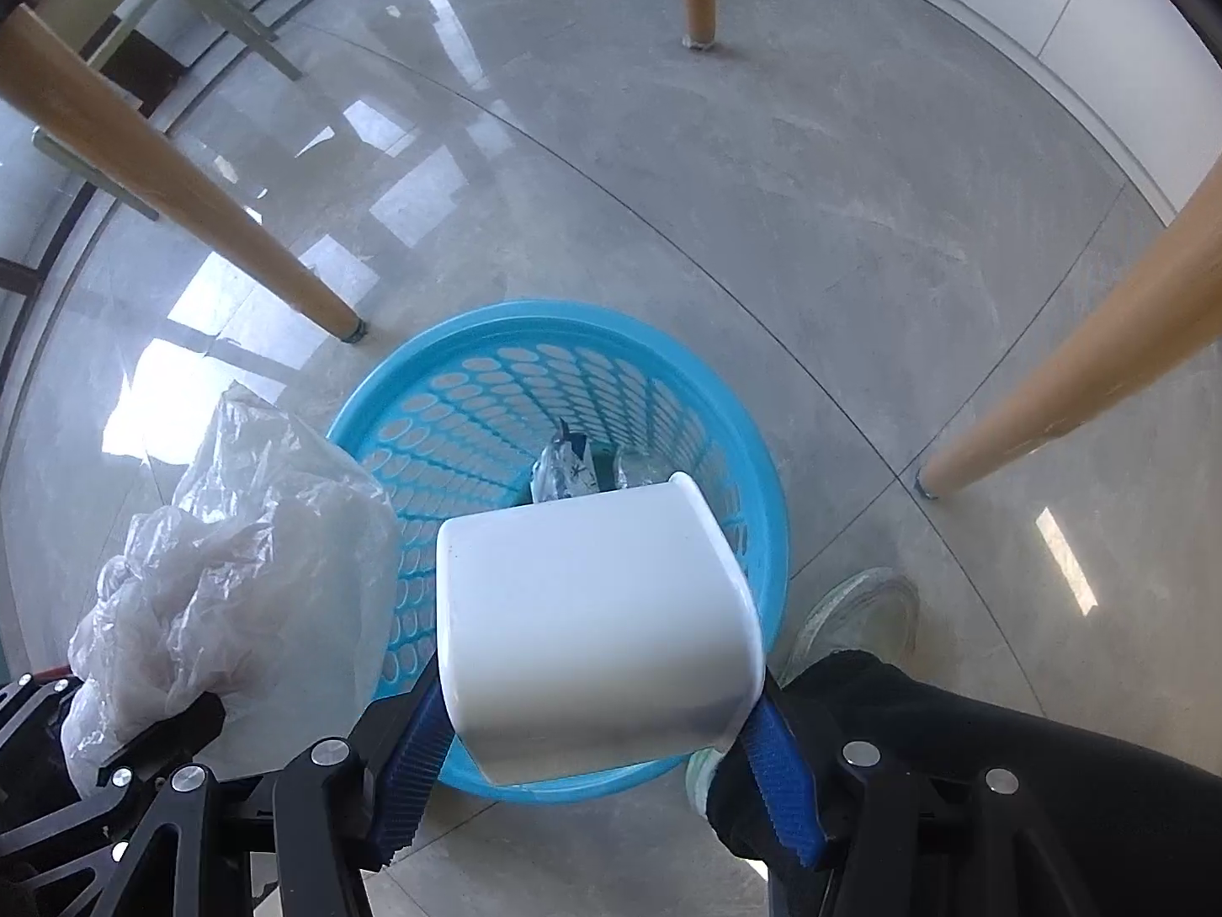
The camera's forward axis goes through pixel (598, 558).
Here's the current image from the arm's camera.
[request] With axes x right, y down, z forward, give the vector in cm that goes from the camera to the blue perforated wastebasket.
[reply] (6.5, -3.1, 24.3)
